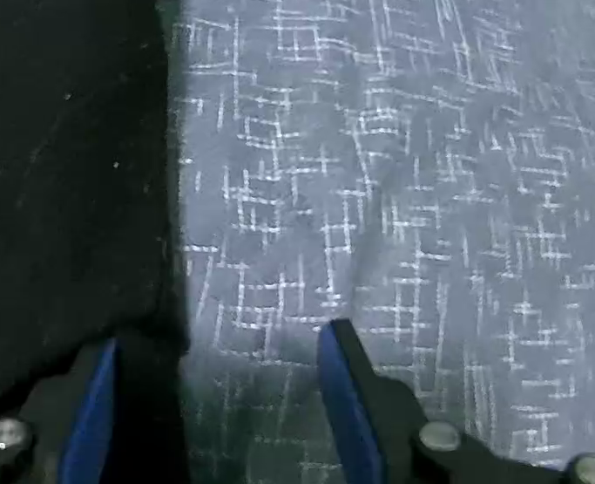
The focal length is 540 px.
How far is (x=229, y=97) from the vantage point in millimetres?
156

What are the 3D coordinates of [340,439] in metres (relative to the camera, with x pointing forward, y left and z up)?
(0.103, -0.009, -0.040)

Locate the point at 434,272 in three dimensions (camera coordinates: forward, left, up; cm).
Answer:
(15.1, -3.9, -0.9)

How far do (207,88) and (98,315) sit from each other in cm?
7.9

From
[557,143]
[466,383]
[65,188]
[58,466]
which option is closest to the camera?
[58,466]

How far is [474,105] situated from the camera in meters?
0.18

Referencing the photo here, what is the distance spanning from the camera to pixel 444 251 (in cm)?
15.4

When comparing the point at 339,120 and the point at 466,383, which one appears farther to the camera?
the point at 339,120

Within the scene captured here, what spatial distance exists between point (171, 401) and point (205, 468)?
18 mm

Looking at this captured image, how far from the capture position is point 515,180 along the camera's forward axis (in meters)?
0.17

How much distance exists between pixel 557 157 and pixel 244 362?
13.7 centimetres

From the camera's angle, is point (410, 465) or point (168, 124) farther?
point (168, 124)

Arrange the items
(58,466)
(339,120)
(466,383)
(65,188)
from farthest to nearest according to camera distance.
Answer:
1. (339,120)
2. (466,383)
3. (65,188)
4. (58,466)

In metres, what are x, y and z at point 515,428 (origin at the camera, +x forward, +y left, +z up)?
(0.139, -0.063, -0.053)

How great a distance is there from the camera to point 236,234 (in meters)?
0.14

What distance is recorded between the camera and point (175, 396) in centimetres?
11.7

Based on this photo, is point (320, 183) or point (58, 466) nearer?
point (58, 466)

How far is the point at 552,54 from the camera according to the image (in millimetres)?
210

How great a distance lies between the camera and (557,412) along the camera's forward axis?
0.471 ft

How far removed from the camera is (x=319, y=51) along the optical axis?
17.1cm

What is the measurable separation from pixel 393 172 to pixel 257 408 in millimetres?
80

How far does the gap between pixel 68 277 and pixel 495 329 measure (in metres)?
0.12
